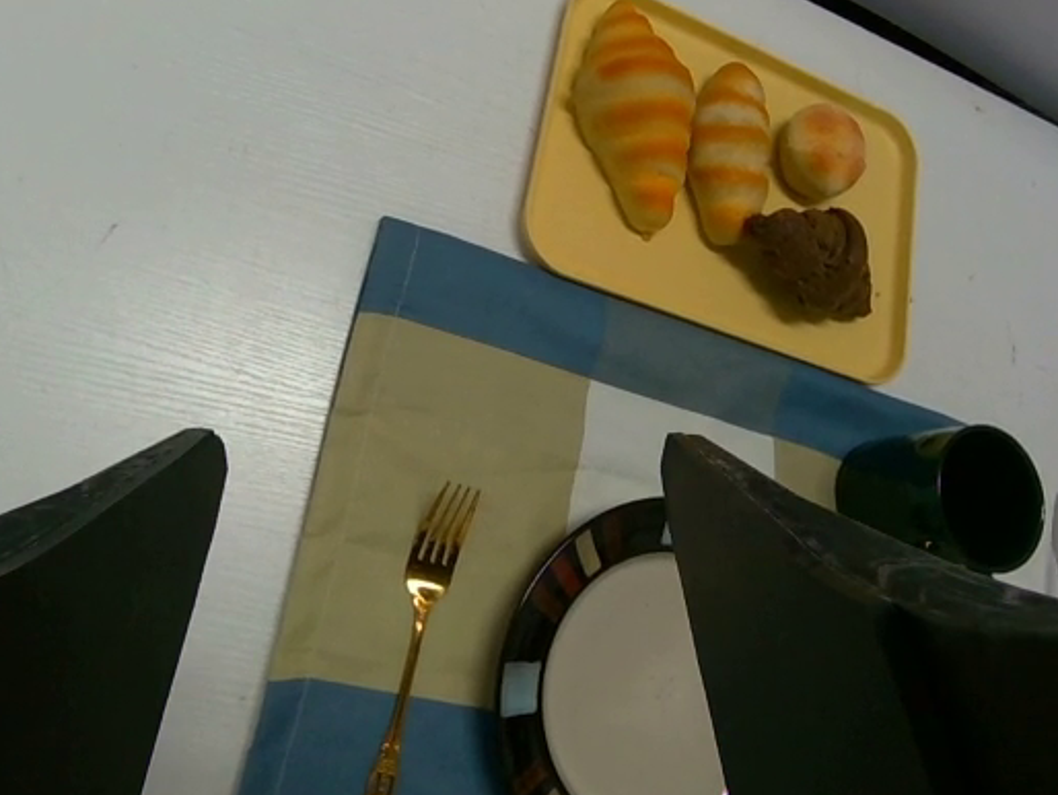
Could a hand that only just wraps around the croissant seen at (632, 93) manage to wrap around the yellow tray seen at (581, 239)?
no

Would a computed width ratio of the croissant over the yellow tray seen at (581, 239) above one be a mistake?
yes

